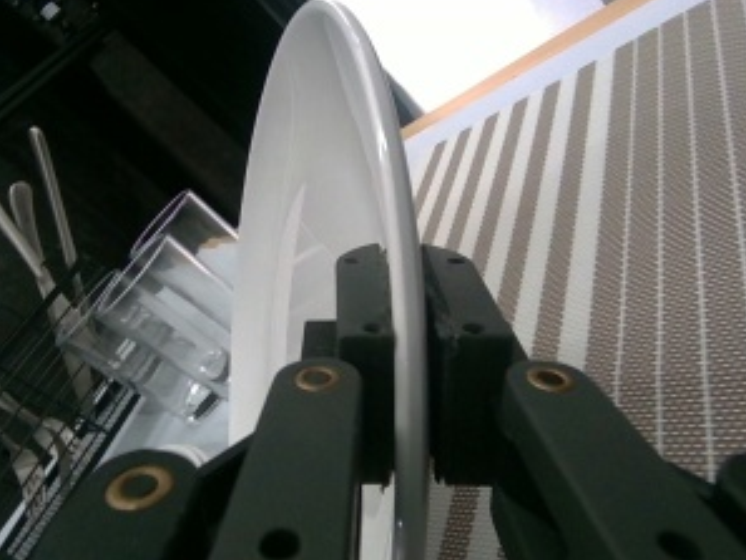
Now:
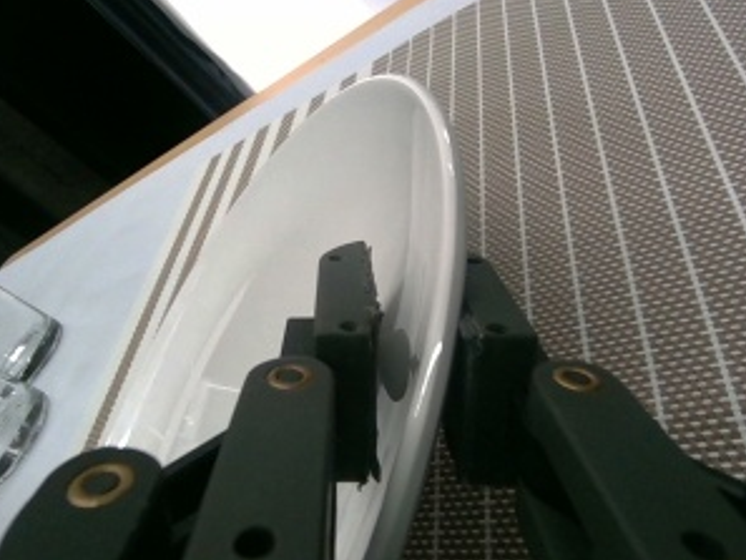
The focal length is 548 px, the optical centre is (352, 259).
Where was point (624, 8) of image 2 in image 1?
out of view
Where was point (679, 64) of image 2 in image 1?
out of view
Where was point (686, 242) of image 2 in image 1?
out of view
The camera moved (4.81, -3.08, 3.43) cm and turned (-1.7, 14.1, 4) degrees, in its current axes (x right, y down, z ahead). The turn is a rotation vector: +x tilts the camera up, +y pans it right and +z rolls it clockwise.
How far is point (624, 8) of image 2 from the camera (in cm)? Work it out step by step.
In image 1: out of view, so can't triangulate
Depth by eye ≈ 19.5 cm
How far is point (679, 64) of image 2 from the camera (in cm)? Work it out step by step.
In image 1: out of view, so can't triangulate
Depth by eye ≈ 16.4 cm
